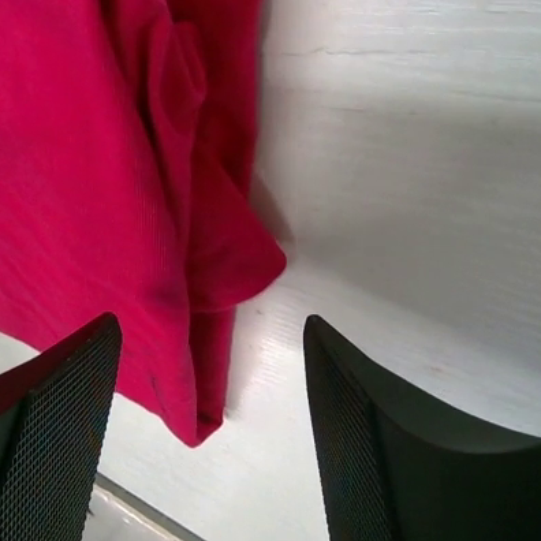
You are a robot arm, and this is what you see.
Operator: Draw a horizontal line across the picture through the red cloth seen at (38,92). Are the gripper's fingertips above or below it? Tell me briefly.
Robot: The gripper's fingertips appear below the red cloth seen at (38,92) in the picture.
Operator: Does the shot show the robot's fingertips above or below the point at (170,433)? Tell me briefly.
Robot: The robot's fingertips appear above the point at (170,433) in the shot.
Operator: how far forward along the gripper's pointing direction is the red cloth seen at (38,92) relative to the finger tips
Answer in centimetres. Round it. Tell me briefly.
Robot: Around 3 cm to go.
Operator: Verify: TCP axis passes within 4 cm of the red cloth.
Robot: nope
